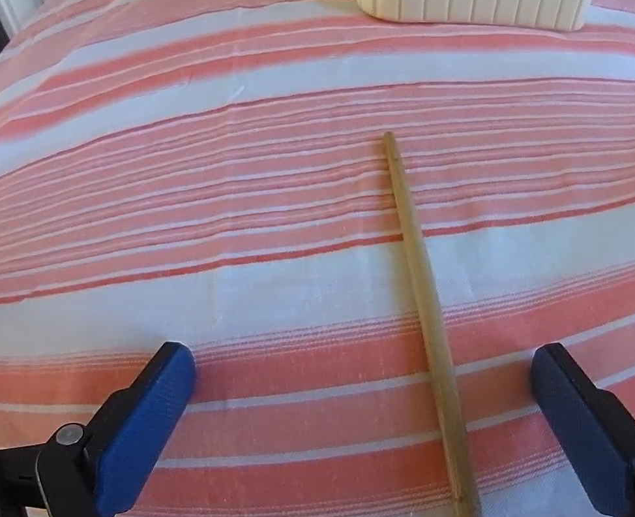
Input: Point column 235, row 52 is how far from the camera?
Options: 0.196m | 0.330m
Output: 0.196m
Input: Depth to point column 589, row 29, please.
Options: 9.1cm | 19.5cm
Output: 19.5cm
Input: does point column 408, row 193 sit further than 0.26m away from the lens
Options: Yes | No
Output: No
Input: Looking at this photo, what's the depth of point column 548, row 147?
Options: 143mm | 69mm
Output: 143mm
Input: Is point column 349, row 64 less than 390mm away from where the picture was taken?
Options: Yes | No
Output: Yes
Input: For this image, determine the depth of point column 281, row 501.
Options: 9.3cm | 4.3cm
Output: 9.3cm
